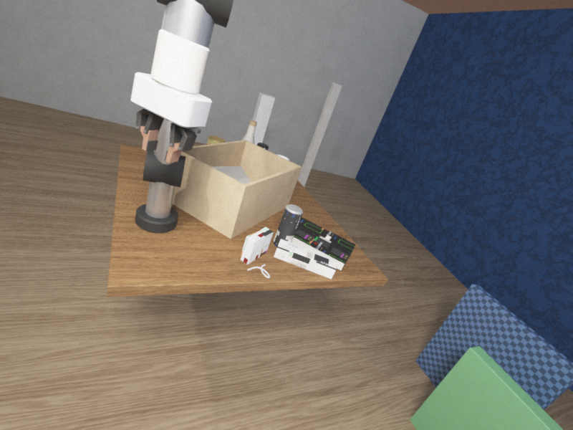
[request] What depth would a depth sensor at the camera report for the can seen at column 288, row 224?
a) 90.6 cm
b) 54.7 cm
c) 150.0 cm
[reply] a
[request] The box seen at column 306, row 259: less than 200 cm from camera?
a) Yes
b) No
[reply] a
[request] Is the book seen at column 323, row 242 more distant from the camera than 60 cm?
a) Yes
b) No
[reply] a
[request] Which is nearer to us in this shot, the spot at column 296, row 364 or the spot at column 59, row 402?
a) the spot at column 59, row 402
b) the spot at column 296, row 364
[reply] a
[request] Guess how far the spot at column 223, row 219 is from the lens.
a) 90.6 cm
b) 136.5 cm
c) 205.5 cm
d) 309.4 cm
[reply] a
[request] In terms of distance from the camera, does the spot at column 390, row 285 exceed the spot at column 301, row 378?
a) No
b) Yes
[reply] b
[request] Looking at this photo, is the spot at column 349, row 291 farther from the camera than the spot at column 180, row 208?
a) No
b) Yes
[reply] b
